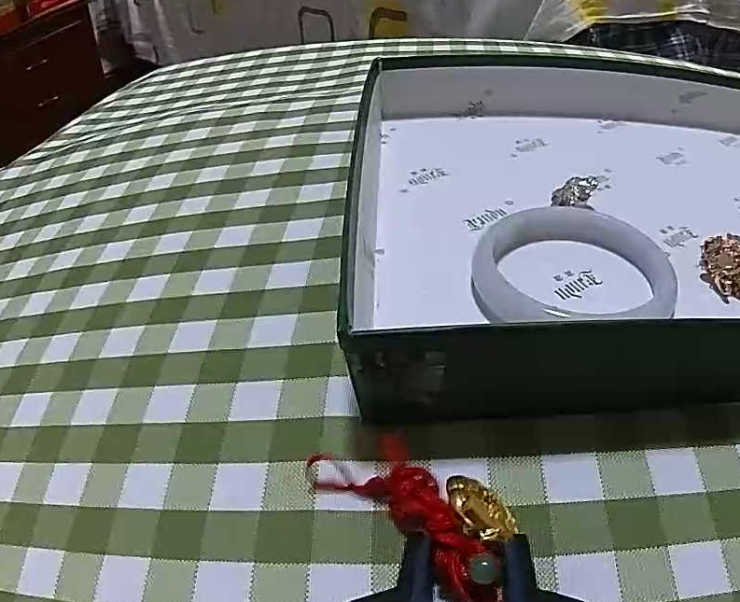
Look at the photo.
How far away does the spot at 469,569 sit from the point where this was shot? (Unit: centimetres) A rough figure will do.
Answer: Roughly 11 centimetres
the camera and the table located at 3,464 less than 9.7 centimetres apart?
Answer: Nope
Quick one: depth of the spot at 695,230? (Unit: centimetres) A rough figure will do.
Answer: Roughly 21 centimetres
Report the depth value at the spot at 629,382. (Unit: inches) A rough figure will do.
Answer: Roughly 5 inches
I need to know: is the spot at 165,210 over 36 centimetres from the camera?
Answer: Nope
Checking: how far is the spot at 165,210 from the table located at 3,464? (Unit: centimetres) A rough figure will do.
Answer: Roughly 14 centimetres
